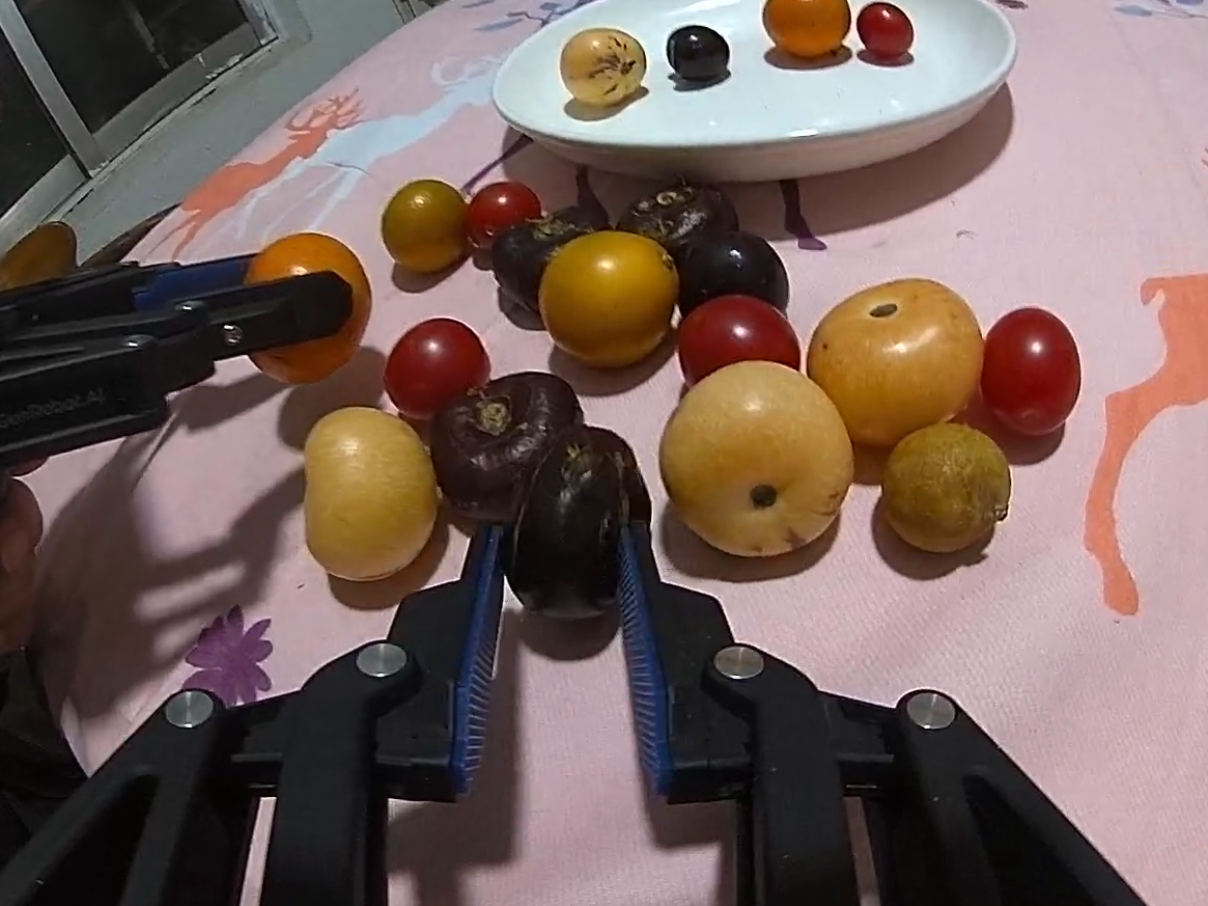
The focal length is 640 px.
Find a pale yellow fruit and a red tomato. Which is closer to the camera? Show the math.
Pale yellow fruit: pixel (370, 485), depth ~ 13.9 cm
Red tomato: pixel (1033, 367), depth ~ 11.5 cm
Depths: 11.5 < 13.9
Closer to the camera: red tomato
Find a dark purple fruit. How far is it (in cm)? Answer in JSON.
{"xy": [727, 259], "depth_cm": 16.9}
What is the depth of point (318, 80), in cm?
137.5
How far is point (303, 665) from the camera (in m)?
0.142
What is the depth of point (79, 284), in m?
0.168
